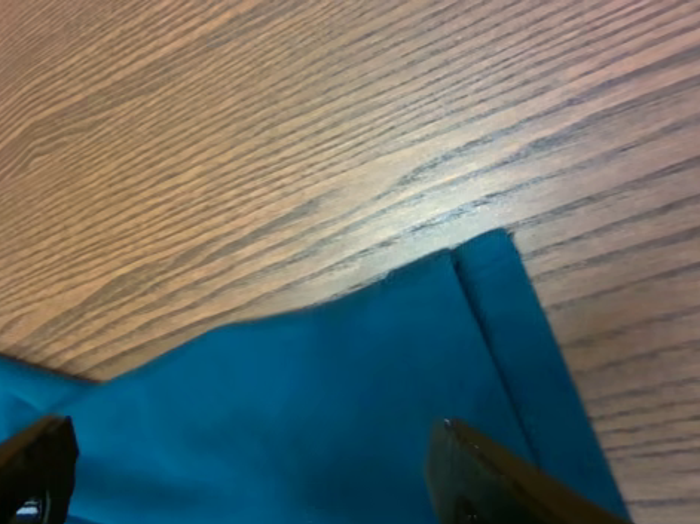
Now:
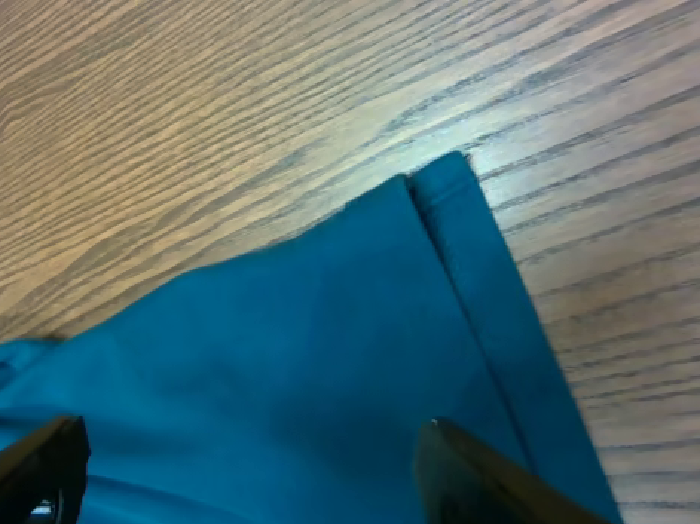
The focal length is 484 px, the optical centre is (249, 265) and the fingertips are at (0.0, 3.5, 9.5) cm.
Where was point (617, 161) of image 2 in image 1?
[617, 224]
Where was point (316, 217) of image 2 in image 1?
[327, 265]
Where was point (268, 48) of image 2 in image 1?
[286, 101]
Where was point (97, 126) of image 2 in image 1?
[119, 167]
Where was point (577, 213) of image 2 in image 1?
[579, 271]
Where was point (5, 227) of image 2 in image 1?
[24, 258]
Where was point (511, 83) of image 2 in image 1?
[518, 147]
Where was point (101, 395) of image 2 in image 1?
[118, 442]
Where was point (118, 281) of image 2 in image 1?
[133, 316]
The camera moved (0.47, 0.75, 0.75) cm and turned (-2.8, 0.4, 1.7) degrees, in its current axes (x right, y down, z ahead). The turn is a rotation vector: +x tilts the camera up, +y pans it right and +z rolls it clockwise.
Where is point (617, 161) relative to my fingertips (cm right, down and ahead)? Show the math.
Same point in image 1: (617, 224)
Lens distortion: small
Without the rotation = (617, 224) rotated by (2.8, -0.4, -1.7) degrees = (612, 189)
Disparity in y = 189 - 161 = 28 px
Pixels from centre = 189 - 265 = -76 px
Depth = (focal length · move down - pixels from centre · move ahead) / disparity = (484 · 0.75 - (-76) · 0.75) / 28 = (363 - (-57)) / 28 = 420 / 28 = 15.0 cm
Right of the camera ≈ 11.6 cm
Down from the camera ≈ -3.3 cm
From the fingertips = (right, down, depth) - fingertips = (11.6, -3.3, 15.0) - (0.0, 3.5, 9.5) = (11.6, -6.8, 5.5) cm
Between the fingers? no
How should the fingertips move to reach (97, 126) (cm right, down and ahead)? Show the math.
Same point in image 1: (119, 167)
Lens distortion: small
Without the rotation = (119, 167) rotated by (2.8, -0.4, -1.7) degrees = (111, 146)
Disparity in y = 146 - 126 = 20 px
Pixels from centre = 146 - 265 = -119 px
Depth = (focal length · move down - pixels from centre · move ahead) / disparity = (484 · 0.75 - (-119) · 0.75) / 20 = (363 - (-89.25)) / 20 = 452.25 / 20 = 22.6 cm
Right of the camera = (x - centre x) · depth / focal length = (97 - 249) · 22.6 / 484 = -7.1 cm
Down from the camera = (y - centre y) · depth / focal length = (126 - 265) · 22.6 / 484 = -6.5 cm
From the fingertips = (right, down, depth) - fingertips = (-7.1, -6.5, 22.6) - (0.0, 3.5, 9.5) = (-7.1, -10.0, 13.1) cm
Between the fingers? no
